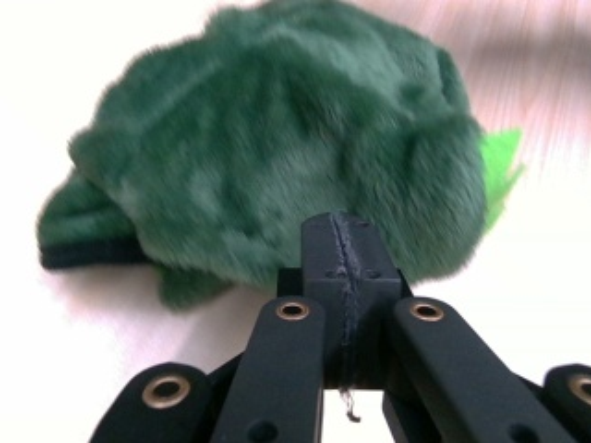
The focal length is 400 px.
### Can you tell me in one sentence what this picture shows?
A black gripper is positioned in front of a dark green, furry plush item with a bright green piece at one side, lying on a pale surface.

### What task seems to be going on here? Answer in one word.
Grasping

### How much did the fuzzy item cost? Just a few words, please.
Can't tell from the photo.

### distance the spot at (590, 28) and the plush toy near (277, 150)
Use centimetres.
29.4 cm

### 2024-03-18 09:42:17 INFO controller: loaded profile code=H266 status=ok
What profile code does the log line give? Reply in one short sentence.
The profile code is H266.

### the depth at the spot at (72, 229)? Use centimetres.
14.0 cm

